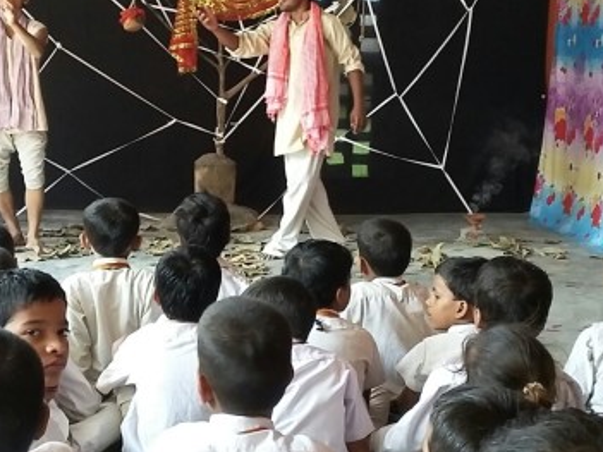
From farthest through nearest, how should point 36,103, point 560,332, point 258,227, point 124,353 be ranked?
point 258,227 → point 36,103 → point 560,332 → point 124,353

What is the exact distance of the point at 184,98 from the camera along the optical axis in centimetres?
620

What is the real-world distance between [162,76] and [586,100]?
2.44 m

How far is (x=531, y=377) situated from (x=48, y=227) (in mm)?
4330

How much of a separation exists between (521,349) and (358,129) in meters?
3.21

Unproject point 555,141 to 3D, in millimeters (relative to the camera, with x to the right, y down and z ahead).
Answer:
(1510, -501, 6208)

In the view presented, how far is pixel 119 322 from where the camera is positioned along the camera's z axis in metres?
2.49

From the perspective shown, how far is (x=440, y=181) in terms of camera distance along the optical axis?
6474mm

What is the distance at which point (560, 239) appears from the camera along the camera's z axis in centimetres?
558

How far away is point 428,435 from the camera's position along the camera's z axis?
1.26 metres

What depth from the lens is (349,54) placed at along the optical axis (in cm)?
473

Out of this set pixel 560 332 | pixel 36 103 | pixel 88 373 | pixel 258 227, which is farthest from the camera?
pixel 258 227

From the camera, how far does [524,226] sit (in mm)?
6036

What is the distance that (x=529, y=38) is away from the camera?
6370mm

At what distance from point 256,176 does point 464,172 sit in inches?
50.9

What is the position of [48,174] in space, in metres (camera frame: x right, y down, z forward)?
(-1.52, -0.31, 6.17)

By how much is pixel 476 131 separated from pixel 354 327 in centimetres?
434

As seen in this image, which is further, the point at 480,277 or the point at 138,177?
the point at 138,177

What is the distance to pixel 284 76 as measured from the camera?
483 cm

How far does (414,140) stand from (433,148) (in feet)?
0.42

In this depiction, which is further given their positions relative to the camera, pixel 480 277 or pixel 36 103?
pixel 36 103

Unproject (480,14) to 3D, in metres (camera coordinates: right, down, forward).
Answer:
(1.08, -1.28, 6.31)

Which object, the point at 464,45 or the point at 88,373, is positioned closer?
the point at 88,373
